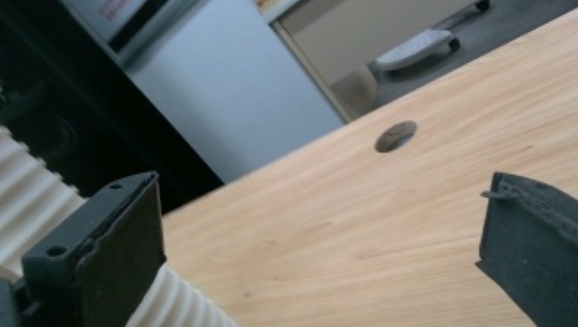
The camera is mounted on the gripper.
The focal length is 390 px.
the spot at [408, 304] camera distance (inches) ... 10
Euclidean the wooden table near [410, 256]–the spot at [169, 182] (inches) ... 57
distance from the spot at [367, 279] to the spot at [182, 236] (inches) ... 16
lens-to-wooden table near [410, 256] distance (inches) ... 11
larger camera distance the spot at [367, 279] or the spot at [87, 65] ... spot at [87, 65]
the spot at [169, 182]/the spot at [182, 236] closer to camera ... spot at [182, 236]
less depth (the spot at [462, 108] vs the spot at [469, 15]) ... spot at [462, 108]
